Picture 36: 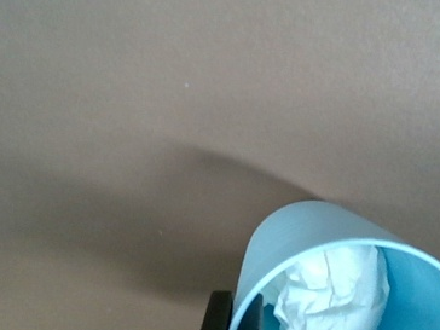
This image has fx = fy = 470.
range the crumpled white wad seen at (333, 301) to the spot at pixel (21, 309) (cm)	14
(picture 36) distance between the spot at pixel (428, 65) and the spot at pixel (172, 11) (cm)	11
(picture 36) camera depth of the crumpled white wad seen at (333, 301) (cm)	18
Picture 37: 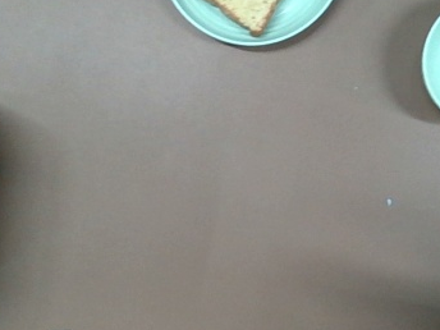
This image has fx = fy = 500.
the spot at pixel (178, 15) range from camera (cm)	56
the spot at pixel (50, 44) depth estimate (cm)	58
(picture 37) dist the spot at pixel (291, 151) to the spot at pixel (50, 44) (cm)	30
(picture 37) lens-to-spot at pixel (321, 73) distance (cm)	55
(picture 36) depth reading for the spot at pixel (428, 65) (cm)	19
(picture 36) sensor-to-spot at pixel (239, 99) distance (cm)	20
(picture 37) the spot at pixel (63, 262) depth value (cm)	60
